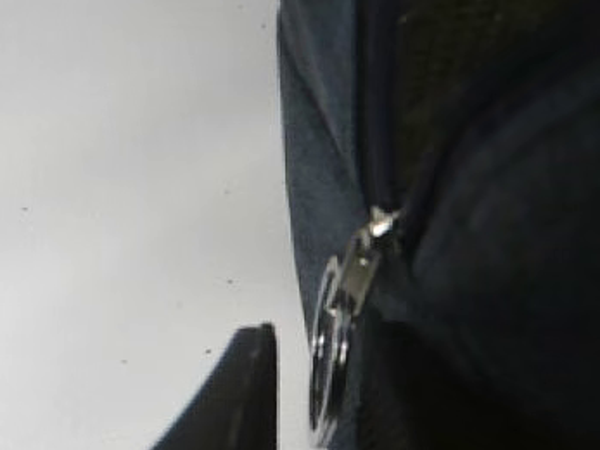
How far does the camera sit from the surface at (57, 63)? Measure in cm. ~25.6 cm
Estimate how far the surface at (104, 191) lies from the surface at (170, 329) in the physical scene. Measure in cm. ~4.6 cm
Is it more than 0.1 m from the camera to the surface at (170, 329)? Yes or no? yes
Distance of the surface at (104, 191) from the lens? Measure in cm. ~23.7 cm
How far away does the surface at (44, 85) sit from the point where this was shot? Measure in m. ~0.253 m
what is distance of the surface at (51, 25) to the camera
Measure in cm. ~26.3 cm
